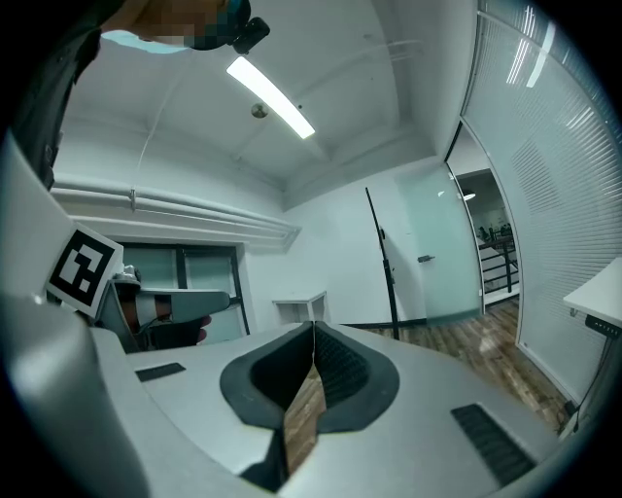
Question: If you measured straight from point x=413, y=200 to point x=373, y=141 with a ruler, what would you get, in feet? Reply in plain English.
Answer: The estimated distance from point x=373, y=141 to point x=413, y=200 is 4.8 feet.

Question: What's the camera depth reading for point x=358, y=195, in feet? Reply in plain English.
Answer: The photo places point x=358, y=195 at a depth of 8.1 feet.

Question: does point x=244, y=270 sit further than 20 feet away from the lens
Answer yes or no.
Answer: No.

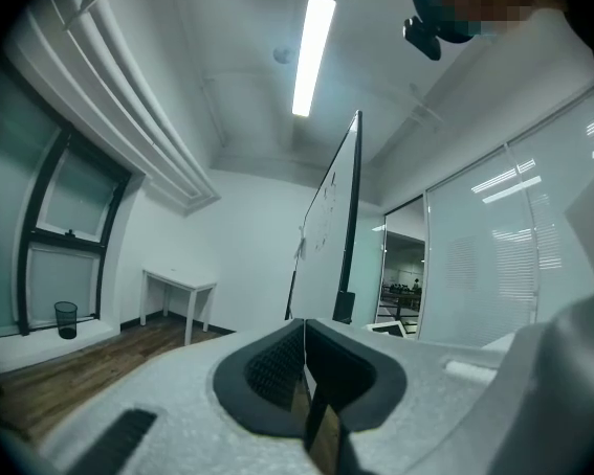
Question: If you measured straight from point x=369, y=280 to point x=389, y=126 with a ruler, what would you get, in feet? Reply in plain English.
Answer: The estimated distance from point x=389, y=126 to point x=369, y=280 is 8.8 feet.

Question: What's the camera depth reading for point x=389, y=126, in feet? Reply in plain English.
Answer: The photo places point x=389, y=126 at a depth of 7.0 feet.

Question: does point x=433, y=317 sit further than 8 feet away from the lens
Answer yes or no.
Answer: No.

